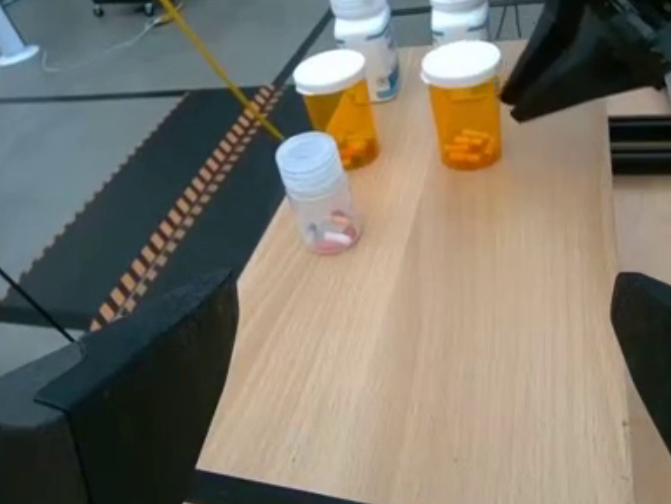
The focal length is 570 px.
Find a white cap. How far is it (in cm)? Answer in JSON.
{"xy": [462, 61], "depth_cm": 31.6}
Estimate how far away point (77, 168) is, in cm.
244.3
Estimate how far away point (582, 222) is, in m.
0.294
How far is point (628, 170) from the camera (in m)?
0.529
